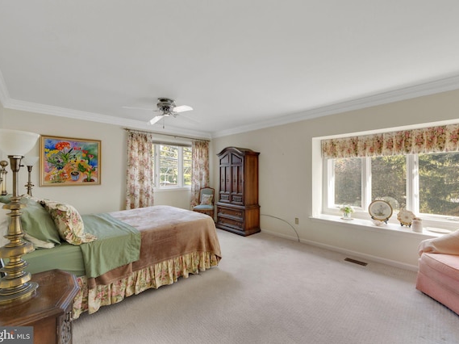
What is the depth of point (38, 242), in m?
1.688
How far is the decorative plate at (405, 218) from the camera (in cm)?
301.0
